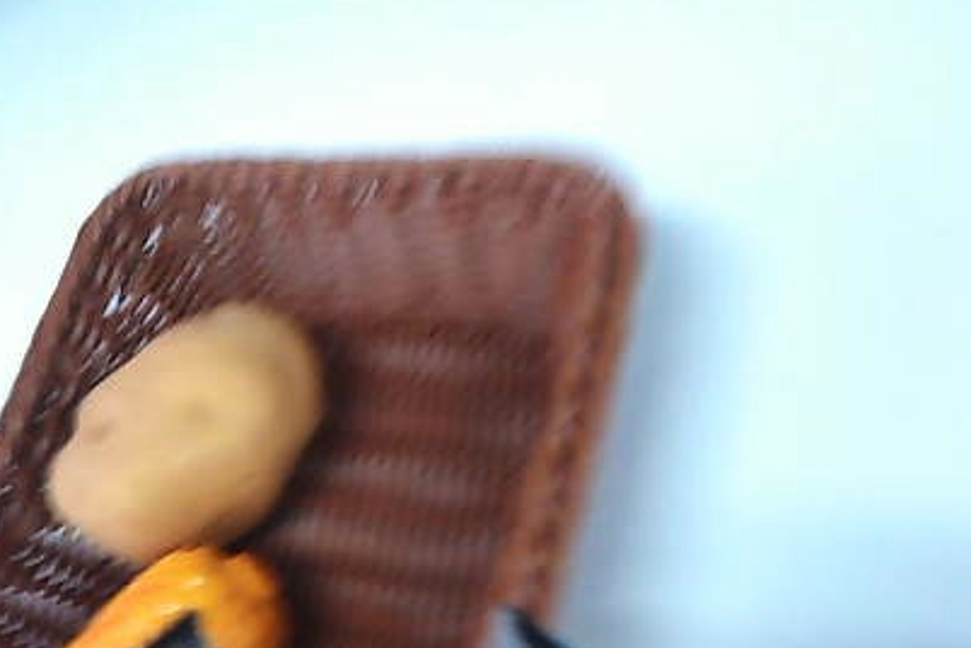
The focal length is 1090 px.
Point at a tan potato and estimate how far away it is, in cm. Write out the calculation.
Pixel: (184, 443)
Edge pixels: (121, 555), (258, 305)
Size in pixels = √((258 - 121)² + (555 - 305)²) = 285 px
True size ≈ 8.7 cm
Depth = focal length × true size / size in pixels = 1090 × 8.7 / 285 = 33.3 cm
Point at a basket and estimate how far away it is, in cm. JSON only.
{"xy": [460, 286], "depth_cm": 35.5}
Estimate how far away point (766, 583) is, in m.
0.310
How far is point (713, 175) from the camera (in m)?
0.375
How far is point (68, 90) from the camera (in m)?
0.522
